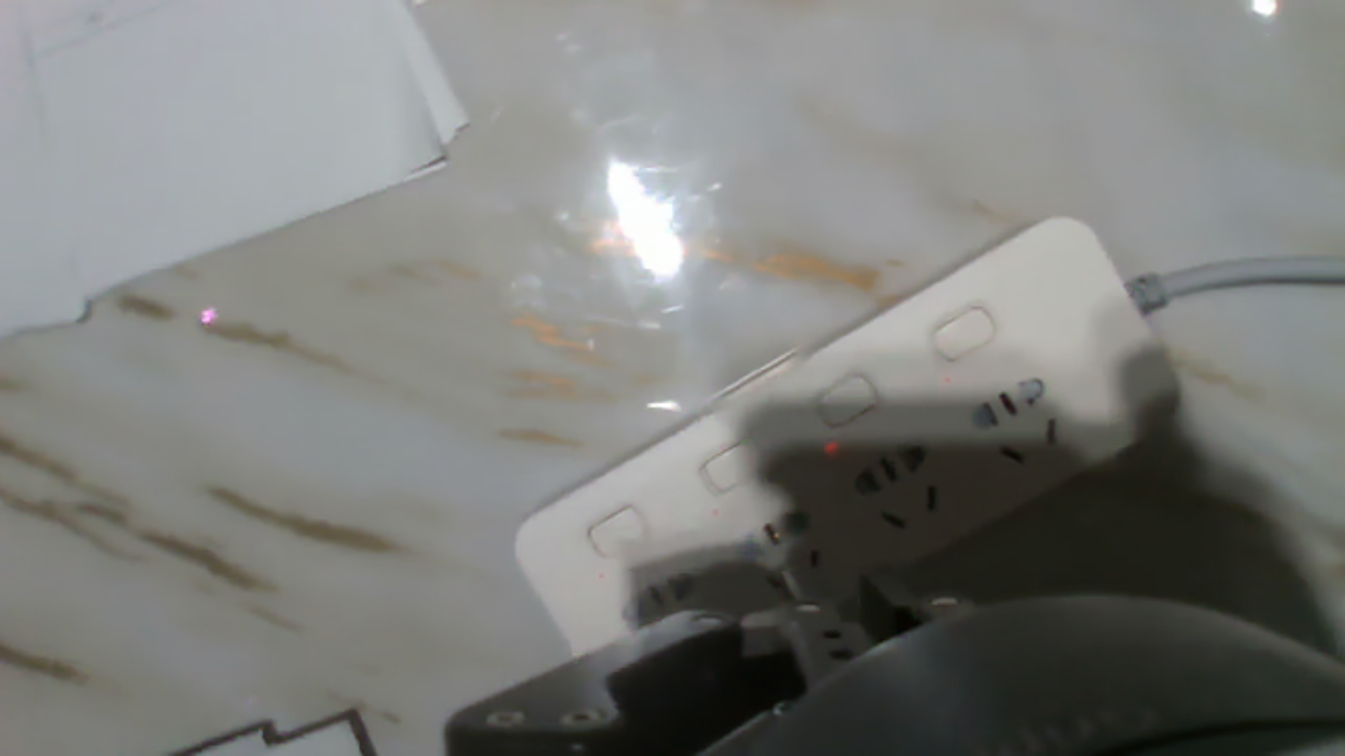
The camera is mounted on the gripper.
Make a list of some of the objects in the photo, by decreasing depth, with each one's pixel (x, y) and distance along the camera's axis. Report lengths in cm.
- white paper sheet: [150, 135], 31.9 cm
- white power strip: [1028, 366], 29.3 cm

